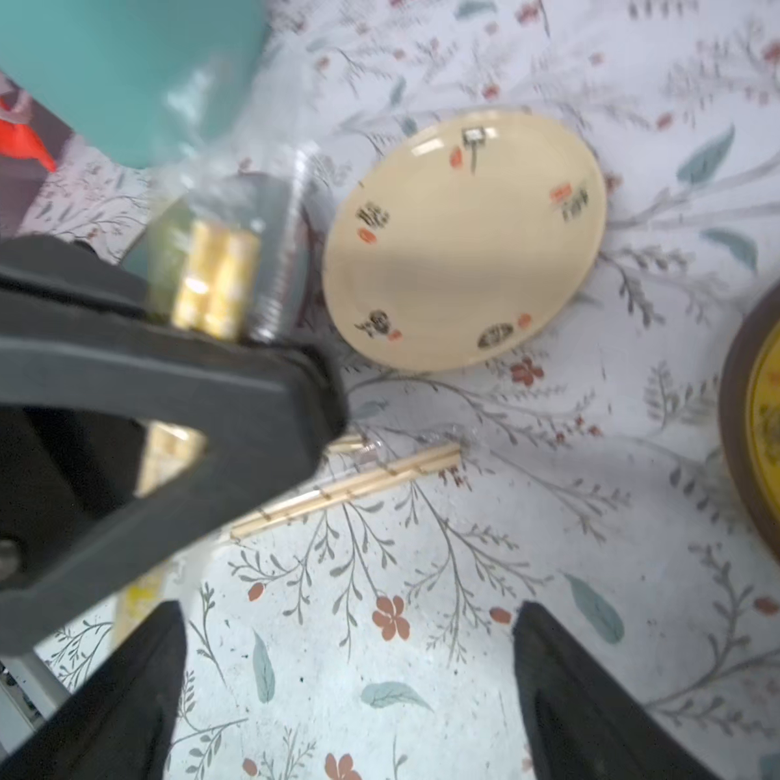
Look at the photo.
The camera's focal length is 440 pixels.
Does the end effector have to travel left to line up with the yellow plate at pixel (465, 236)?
nope
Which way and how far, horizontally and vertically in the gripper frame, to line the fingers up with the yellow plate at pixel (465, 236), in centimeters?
6.4 to the right, 4.6 up
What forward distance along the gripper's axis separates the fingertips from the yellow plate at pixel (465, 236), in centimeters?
19.5
